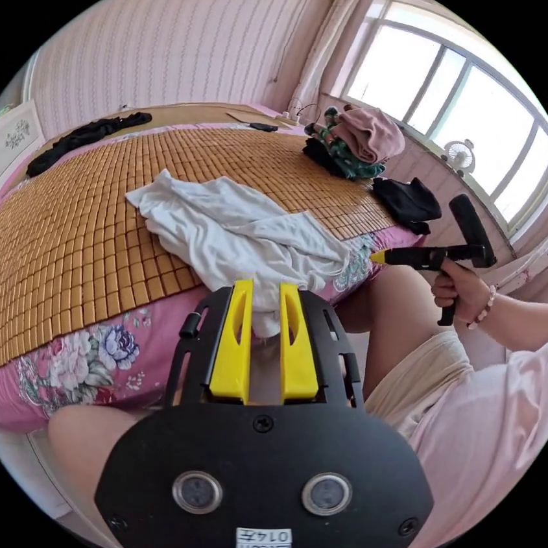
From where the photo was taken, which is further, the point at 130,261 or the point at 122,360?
the point at 130,261

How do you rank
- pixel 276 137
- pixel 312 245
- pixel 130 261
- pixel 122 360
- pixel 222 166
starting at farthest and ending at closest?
1. pixel 276 137
2. pixel 222 166
3. pixel 312 245
4. pixel 130 261
5. pixel 122 360

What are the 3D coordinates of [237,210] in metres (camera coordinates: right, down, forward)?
(-0.086, -0.152, 0.417)

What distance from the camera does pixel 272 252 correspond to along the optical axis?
373mm

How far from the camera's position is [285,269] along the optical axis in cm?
35.9

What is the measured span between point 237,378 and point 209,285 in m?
0.250

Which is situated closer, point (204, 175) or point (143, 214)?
point (143, 214)

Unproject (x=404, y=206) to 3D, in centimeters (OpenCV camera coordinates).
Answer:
(57.6, -30.2, 66.3)

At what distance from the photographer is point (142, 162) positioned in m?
0.463

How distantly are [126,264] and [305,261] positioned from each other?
0.355 metres

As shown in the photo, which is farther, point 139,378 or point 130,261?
point 130,261

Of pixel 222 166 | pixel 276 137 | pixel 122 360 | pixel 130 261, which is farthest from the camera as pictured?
pixel 276 137

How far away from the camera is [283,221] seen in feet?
1.340

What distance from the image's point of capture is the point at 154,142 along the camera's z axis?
567mm

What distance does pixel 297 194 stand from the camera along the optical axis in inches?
21.25

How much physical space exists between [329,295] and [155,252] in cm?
36.7

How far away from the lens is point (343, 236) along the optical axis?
48.6cm

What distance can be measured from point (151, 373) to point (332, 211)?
0.602 metres

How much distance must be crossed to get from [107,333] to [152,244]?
0.181 metres

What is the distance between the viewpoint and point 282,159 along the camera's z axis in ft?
2.272

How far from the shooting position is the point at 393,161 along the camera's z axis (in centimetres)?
129.7

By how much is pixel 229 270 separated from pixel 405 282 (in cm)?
41.6

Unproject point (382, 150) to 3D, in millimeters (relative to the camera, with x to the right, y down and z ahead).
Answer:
(448, -508, 578)
